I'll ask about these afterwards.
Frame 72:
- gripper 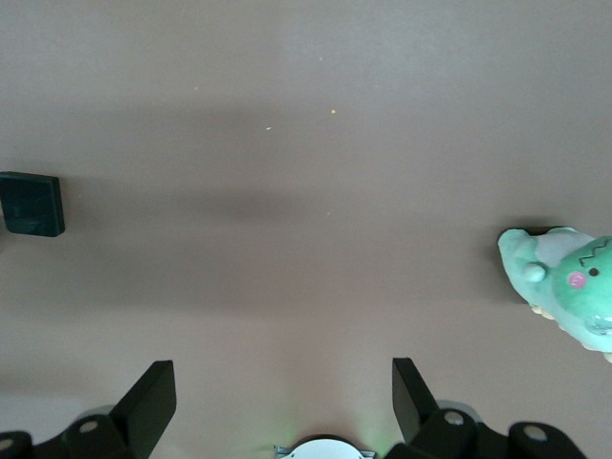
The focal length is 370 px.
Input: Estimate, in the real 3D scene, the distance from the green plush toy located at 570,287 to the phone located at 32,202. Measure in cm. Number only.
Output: 66.5
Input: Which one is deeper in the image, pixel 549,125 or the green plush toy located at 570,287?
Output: pixel 549,125
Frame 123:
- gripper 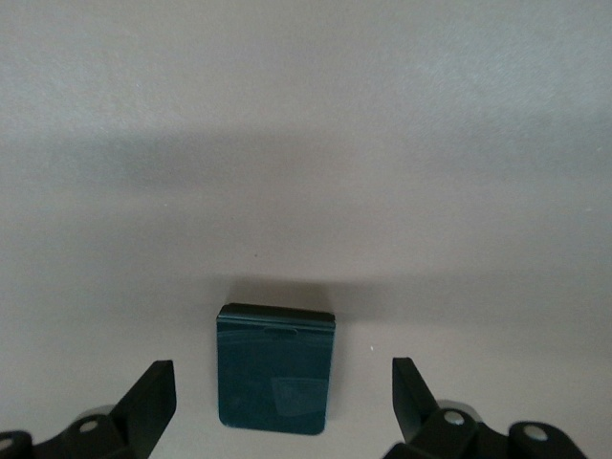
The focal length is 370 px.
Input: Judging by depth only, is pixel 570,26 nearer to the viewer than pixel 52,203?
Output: yep
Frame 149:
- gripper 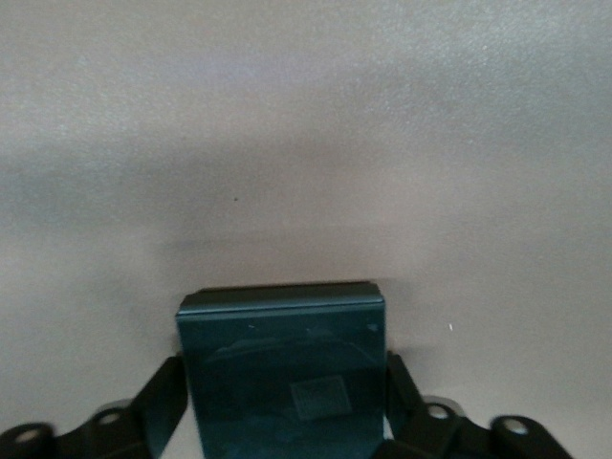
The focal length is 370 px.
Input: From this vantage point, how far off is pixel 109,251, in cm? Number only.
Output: 14.0
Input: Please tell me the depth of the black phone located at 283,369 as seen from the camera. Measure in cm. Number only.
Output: 13.1
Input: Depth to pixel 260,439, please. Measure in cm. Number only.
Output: 13.7
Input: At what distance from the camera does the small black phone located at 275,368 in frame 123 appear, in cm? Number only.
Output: 22.3
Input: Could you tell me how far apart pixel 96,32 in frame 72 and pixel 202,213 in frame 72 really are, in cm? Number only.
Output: 24.9
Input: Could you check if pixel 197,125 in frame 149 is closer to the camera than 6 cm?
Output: nope
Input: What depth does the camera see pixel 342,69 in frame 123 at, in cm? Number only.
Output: 19.4
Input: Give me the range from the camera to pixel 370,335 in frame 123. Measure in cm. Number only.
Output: 23.6
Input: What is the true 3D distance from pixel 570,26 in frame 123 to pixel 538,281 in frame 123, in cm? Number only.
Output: 13.7
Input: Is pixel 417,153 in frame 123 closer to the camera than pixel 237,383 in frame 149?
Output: nope
